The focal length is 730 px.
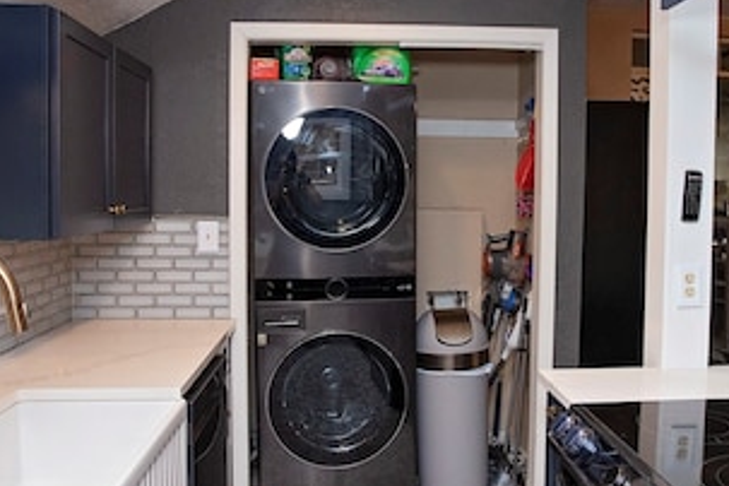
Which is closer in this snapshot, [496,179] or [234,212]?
[234,212]

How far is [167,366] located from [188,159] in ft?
3.70

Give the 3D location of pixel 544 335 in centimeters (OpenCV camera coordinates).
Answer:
(79, 40, 312)

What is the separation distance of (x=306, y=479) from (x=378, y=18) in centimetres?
198

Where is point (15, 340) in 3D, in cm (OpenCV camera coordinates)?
(-114, 32, 256)

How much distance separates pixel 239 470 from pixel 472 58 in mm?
2380

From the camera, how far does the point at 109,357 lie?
7.87 feet

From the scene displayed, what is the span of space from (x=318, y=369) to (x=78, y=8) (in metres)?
1.66

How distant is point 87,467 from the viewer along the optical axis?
78.3 inches

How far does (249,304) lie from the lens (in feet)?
10.3

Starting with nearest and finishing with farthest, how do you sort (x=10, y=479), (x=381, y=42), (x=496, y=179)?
1. (x=10, y=479)
2. (x=381, y=42)
3. (x=496, y=179)

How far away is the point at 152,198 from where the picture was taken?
3120 mm

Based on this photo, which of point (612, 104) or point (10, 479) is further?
point (612, 104)

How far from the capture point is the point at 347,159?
3.10 metres

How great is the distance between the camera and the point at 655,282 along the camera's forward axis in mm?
2049

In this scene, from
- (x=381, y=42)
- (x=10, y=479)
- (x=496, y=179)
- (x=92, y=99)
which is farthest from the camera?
(x=496, y=179)

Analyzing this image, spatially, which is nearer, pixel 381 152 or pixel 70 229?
pixel 70 229

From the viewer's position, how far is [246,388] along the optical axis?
3.14 meters

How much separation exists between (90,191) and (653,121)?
68.0 inches

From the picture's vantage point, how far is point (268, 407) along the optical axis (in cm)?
315

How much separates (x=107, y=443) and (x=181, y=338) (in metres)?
0.74

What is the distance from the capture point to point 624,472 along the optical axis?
54.4 inches

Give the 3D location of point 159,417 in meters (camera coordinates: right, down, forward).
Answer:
(-0.51, 0.44, 1.91)
